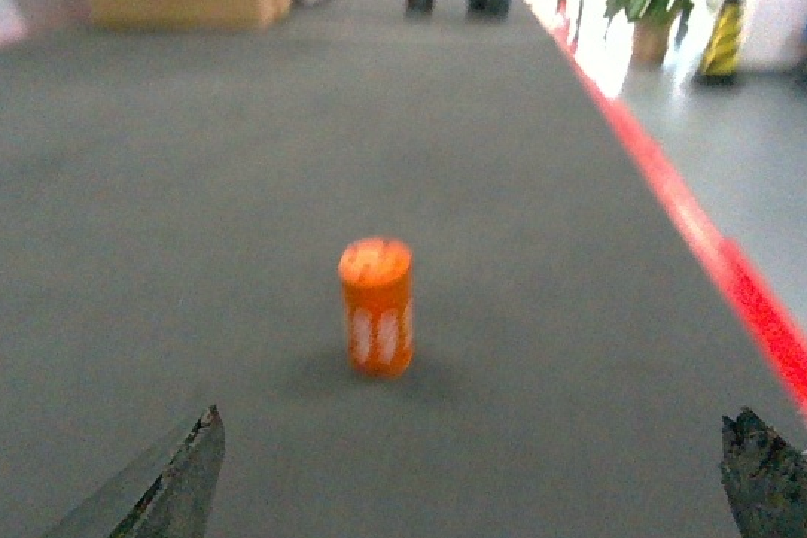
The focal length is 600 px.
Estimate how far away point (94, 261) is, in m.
0.531
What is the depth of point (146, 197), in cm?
64.5
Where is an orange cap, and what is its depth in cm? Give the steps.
Location: (375, 306)
Edge pixels: (344, 307), (411, 307)
Span in the image = 411 - 344 = 67 px
Real span ≈ 4.2 cm
Distance = focal length · real span / span in the image = 600 · 4.2 / 67 = 37.6 cm
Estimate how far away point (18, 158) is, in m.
0.741
